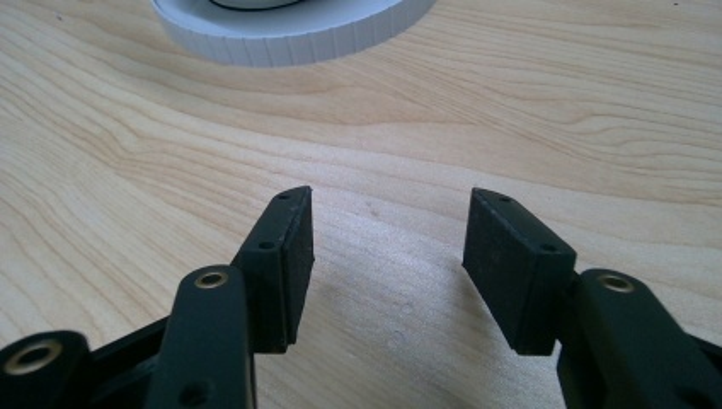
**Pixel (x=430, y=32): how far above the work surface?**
Its height is 0.000 m.

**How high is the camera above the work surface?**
It's 0.109 m up.

